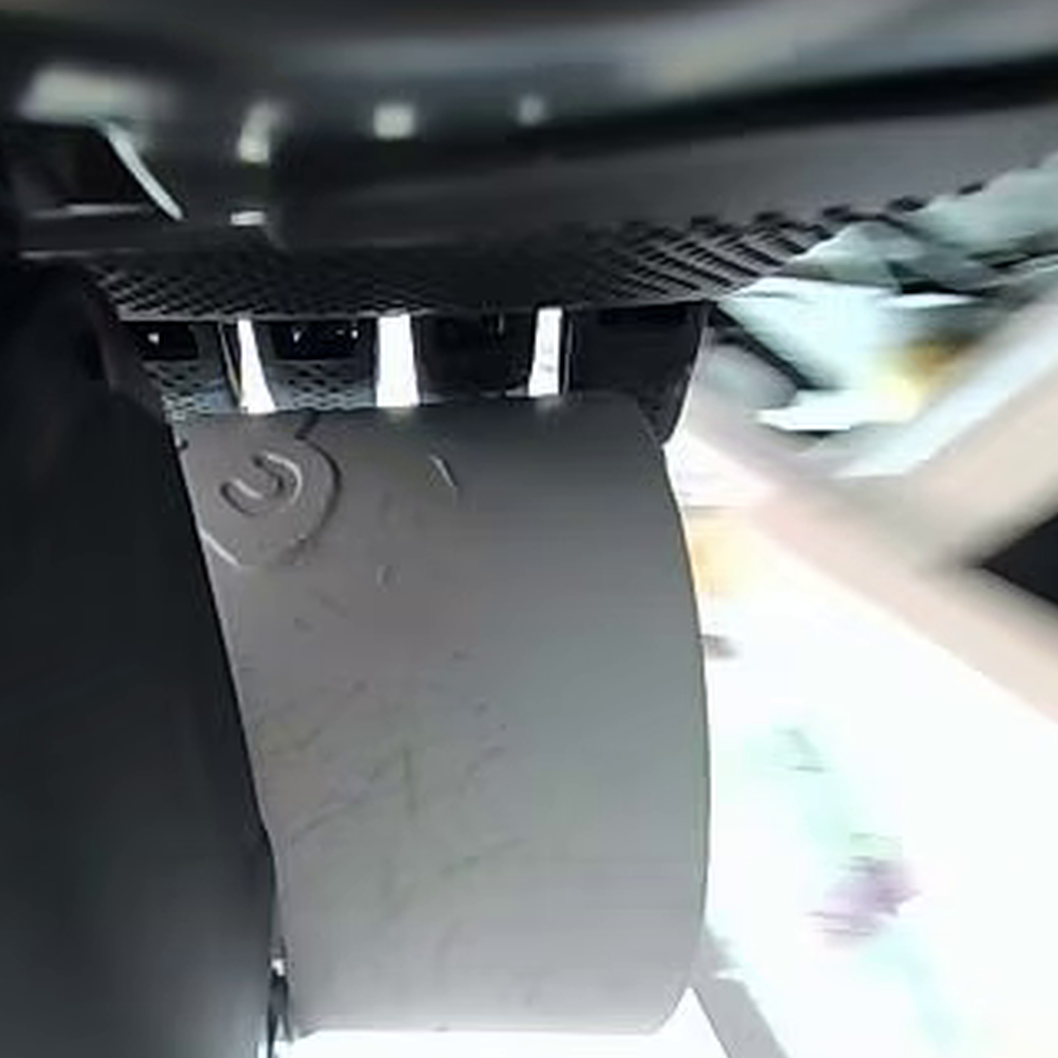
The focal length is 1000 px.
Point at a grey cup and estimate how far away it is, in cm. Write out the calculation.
Pixel: (457, 758)
Opposite edges: (430, 411), (471, 1031)
Size in the image = sqrt((471 - 430)^2 + (1031 - 411)^2) = 621 px
Physical size: about 5.8 cm
Distance from the camera = focal length * physical size / size in the image = 1000 * 5.8 / 621 = 9.3 cm
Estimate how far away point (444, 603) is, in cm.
9.0
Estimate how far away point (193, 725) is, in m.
0.066
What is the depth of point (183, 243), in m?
0.069
